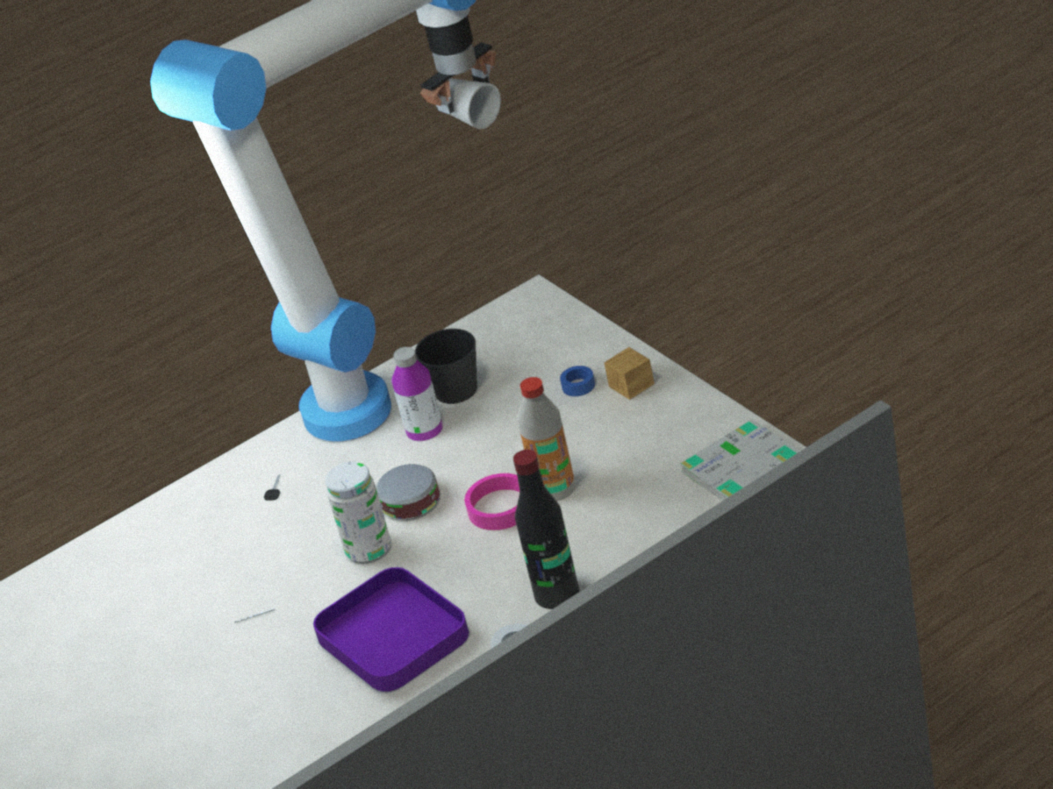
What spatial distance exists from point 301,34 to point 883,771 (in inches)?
50.98

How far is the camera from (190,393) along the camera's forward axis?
4941 millimetres

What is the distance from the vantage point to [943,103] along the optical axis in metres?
5.289

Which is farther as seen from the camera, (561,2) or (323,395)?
(561,2)

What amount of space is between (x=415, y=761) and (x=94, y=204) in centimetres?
308.1

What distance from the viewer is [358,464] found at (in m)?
3.179

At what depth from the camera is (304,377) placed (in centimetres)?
491.2

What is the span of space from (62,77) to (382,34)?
0.840 meters

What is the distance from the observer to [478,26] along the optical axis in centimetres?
595.3

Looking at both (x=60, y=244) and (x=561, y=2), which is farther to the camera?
(x=561, y=2)

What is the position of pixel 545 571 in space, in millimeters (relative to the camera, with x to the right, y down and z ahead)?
(24, 224, 3040)

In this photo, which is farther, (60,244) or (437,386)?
(60,244)

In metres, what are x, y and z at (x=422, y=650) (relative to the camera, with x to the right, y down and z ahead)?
(-0.133, 0.326, 3.061)

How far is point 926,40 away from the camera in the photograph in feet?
18.089

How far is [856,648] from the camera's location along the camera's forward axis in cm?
320.2

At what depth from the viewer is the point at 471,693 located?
2.796 metres

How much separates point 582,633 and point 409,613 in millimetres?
336
